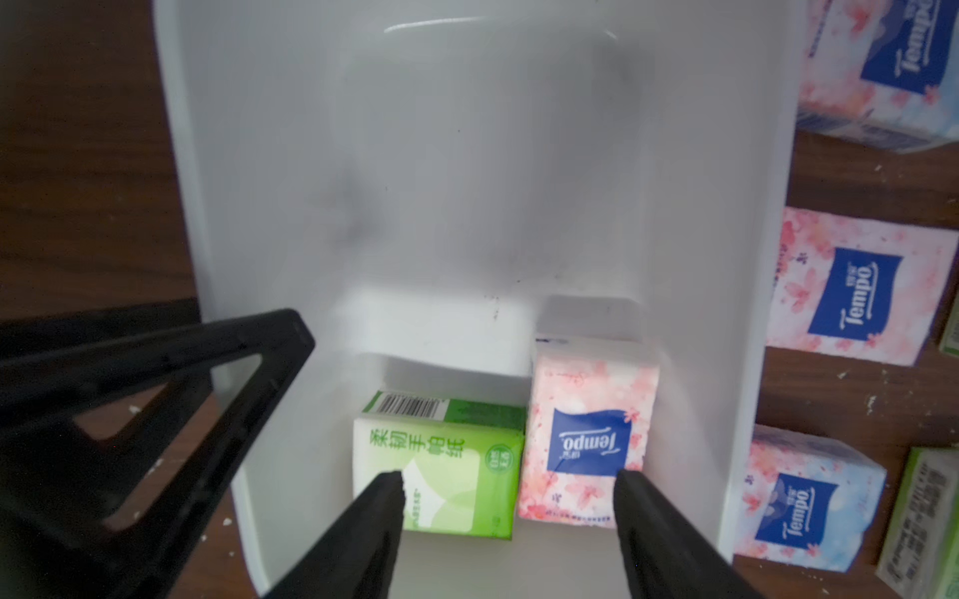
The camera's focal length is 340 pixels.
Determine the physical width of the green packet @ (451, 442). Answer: Side to side, the width of the green packet @ (451, 442) is about 7.2 centimeters.
